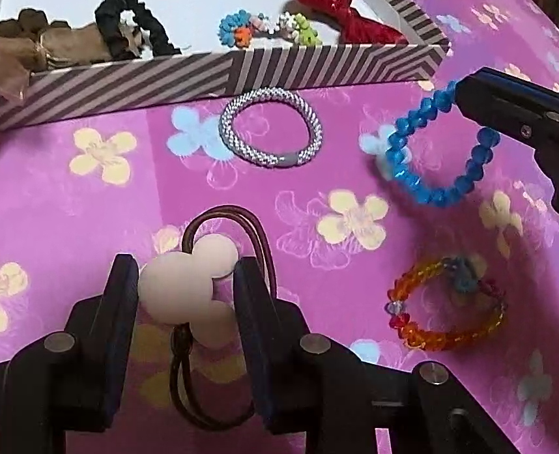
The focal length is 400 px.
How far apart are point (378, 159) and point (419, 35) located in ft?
0.449

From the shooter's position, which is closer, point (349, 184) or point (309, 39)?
point (349, 184)

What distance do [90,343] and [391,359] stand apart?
0.484 feet

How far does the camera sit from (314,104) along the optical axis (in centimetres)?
24.8

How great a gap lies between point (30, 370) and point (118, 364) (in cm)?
2.0

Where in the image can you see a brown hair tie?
(183, 293)

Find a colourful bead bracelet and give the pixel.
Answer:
(242, 29)

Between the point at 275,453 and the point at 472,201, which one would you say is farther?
the point at 472,201

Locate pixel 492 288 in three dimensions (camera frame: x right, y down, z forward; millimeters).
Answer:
(130, 40, 217)

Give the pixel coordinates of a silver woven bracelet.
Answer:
(271, 127)

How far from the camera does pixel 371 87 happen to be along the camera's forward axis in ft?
0.895

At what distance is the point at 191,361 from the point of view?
0.517ft

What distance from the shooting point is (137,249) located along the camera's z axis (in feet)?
0.565

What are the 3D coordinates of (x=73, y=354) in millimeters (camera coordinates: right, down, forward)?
(-39, 27, 70)

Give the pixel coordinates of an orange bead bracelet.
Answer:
[447, 309]

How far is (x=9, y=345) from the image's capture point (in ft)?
0.443

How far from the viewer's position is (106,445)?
131 mm

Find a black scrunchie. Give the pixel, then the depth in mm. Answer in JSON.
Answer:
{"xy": [118, 10], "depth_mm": 193}

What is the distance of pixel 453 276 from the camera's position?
0.213 m

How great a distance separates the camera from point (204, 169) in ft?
0.661

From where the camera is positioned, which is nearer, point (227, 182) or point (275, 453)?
point (275, 453)

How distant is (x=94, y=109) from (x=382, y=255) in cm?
17.2

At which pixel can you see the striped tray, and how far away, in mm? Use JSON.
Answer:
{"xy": [124, 91], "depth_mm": 190}
